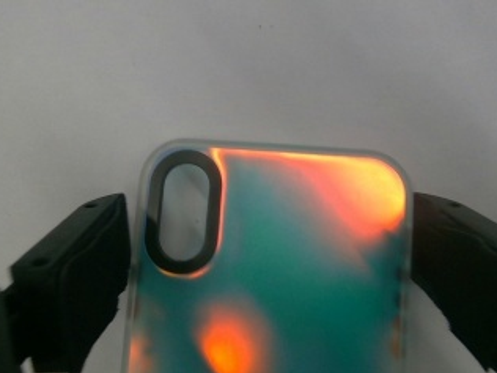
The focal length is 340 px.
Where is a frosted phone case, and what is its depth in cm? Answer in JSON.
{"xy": [279, 306], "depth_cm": 8.3}
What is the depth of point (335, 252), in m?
0.084
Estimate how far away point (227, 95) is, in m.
0.109
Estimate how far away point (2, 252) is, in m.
0.109
